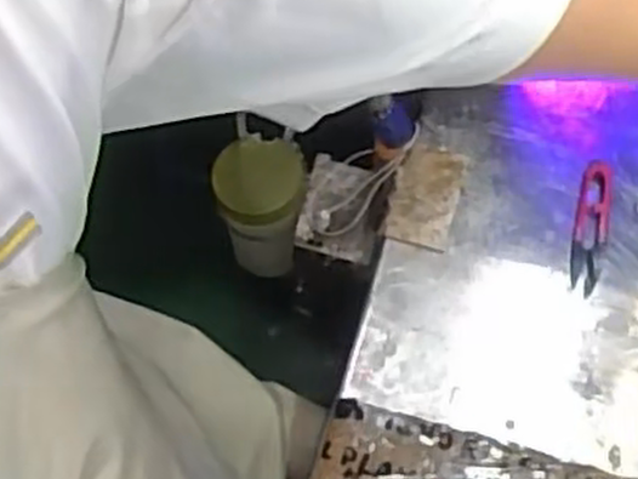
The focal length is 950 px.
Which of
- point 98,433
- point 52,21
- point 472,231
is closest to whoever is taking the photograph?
point 52,21

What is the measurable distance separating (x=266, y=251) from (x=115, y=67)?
53.6 cm

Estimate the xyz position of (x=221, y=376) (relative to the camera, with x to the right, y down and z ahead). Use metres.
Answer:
(-0.068, 0.096, 0.666)

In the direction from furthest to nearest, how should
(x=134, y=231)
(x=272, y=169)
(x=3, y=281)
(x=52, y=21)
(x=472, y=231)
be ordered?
(x=134, y=231), (x=272, y=169), (x=472, y=231), (x=3, y=281), (x=52, y=21)

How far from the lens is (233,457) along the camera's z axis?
25.35 inches

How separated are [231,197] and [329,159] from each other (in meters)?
0.088

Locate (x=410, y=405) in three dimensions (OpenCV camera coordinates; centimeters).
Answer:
(6.1, 11.1, 63.4)

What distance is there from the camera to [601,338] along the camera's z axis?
65.3 centimetres

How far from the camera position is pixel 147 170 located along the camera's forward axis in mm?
1436

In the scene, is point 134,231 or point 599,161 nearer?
point 599,161

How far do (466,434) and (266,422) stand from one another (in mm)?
143

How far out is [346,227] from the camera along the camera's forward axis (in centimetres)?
73.7

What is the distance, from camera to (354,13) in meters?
0.261

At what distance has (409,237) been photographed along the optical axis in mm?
688

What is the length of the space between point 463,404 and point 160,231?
0.897m

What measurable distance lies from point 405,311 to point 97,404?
0.354 m

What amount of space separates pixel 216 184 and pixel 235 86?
46.0 centimetres

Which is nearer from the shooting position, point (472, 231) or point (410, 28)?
point (410, 28)

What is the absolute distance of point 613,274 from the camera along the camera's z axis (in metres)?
0.675

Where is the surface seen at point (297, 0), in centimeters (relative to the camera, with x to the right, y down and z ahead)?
(-0.6, -6.5, 25.7)

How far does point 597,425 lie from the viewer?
24.68 inches

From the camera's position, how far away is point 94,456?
0.338 metres

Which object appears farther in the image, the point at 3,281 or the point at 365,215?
the point at 365,215
